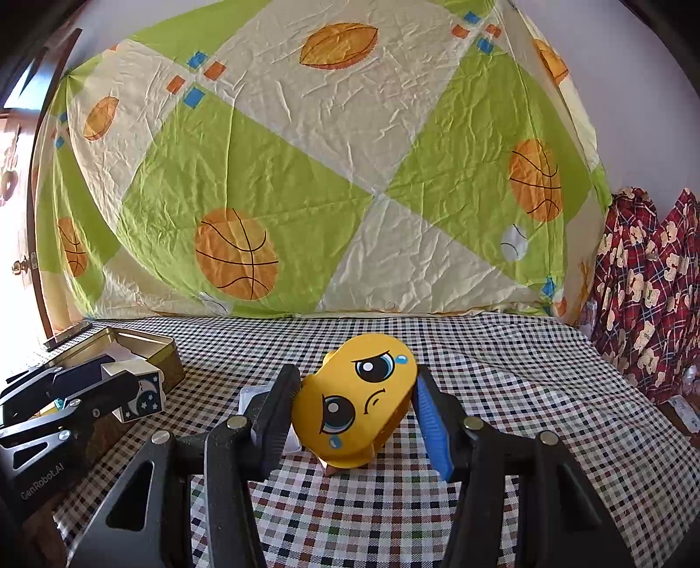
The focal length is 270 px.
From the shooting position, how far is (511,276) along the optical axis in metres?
0.426

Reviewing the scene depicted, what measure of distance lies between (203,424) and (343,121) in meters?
0.447

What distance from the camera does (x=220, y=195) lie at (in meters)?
0.379

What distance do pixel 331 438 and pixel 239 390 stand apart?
0.740ft

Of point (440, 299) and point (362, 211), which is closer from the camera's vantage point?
point (362, 211)

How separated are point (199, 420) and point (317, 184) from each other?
35.6 cm

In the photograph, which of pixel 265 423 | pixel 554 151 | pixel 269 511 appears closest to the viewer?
pixel 265 423

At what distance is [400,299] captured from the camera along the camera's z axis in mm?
445

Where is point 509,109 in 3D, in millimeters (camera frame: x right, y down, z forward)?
(286, -352, 336)

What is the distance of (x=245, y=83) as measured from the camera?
0.319 m

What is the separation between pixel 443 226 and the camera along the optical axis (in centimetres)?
40.5

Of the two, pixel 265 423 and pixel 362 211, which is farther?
pixel 362 211

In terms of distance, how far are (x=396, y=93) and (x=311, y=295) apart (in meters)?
0.370

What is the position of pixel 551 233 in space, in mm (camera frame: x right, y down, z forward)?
(371, -126, 393)

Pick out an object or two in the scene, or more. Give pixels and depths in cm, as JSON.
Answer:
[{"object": "yellow plastic crying-face toy", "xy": [356, 404], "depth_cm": 10.2}]

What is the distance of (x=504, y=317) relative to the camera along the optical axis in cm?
41.4

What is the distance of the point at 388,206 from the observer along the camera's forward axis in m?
0.395

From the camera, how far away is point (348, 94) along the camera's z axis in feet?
1.109
